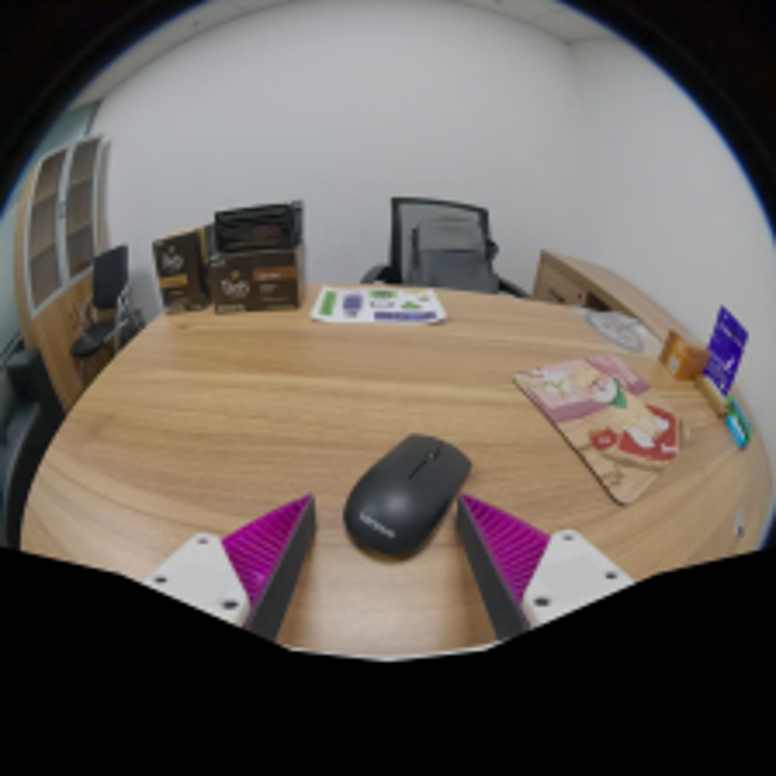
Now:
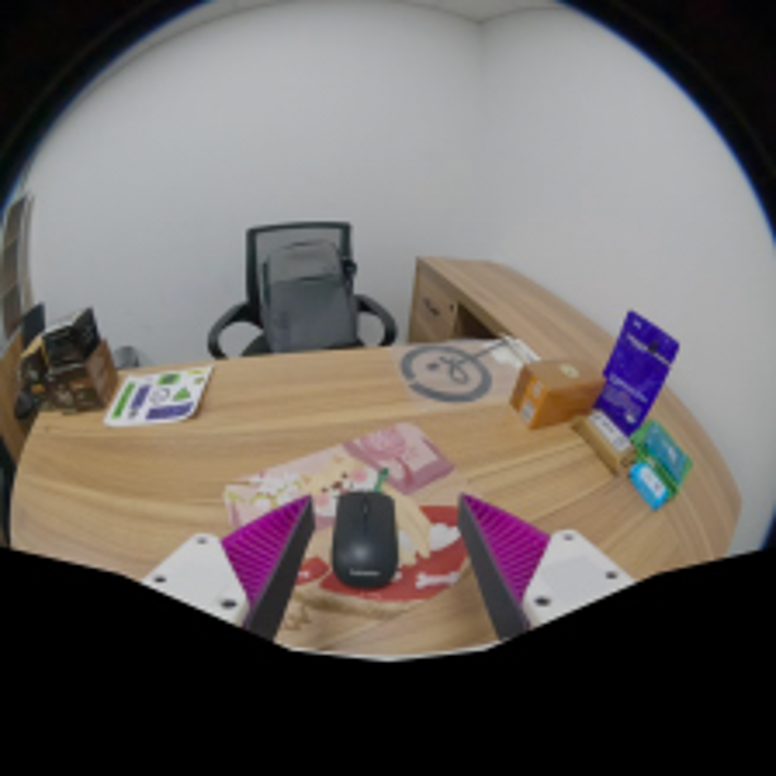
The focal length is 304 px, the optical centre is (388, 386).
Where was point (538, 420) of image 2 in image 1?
[679, 372]
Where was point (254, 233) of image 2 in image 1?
[398, 203]
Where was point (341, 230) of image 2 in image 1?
[479, 214]
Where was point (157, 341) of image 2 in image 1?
hidden
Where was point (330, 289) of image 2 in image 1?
[476, 263]
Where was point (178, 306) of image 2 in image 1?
hidden
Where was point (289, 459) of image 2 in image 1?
[551, 362]
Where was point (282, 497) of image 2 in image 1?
[563, 385]
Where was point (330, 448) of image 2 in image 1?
[577, 360]
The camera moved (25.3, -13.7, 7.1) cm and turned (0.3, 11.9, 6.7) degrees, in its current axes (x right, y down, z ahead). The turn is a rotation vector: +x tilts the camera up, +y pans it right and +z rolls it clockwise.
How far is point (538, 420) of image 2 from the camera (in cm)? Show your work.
Match in image 1: (679, 372)
Lens distortion: too large to triangulate
Estimated depth: about 40.4 cm
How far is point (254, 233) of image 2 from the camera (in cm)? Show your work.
Match in image 1: (398, 203)
Lens distortion: too large to triangulate
Estimated depth: about 98.0 cm
